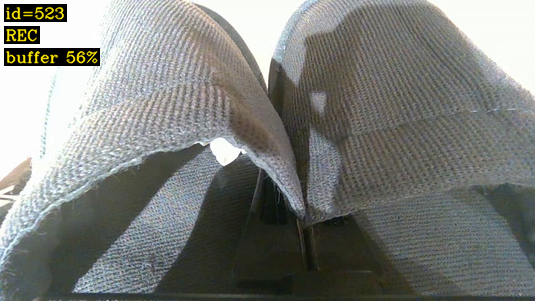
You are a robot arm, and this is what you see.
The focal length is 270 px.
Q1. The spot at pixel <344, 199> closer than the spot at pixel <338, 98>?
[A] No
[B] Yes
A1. B

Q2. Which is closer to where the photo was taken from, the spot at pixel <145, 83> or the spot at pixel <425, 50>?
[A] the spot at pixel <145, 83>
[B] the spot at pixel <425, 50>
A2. A

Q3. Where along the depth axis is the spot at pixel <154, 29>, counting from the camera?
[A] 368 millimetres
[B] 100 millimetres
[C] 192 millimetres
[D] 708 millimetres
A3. B

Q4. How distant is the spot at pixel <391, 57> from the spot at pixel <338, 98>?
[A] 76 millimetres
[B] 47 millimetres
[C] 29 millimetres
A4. C

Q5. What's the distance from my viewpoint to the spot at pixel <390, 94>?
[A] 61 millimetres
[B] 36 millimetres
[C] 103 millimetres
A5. C

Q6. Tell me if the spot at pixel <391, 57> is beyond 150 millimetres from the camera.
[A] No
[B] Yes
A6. A

